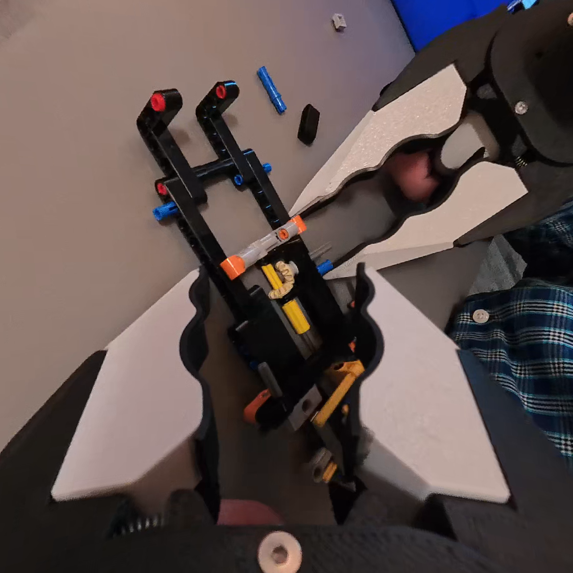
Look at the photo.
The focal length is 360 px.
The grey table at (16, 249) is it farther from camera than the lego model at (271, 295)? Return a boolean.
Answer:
false
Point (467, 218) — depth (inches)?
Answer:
6.8 in
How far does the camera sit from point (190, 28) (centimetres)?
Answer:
17.9 cm
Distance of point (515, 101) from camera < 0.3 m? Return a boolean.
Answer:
true
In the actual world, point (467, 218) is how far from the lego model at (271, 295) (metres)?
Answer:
0.100 m
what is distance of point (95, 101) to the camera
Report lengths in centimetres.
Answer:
14.2 cm
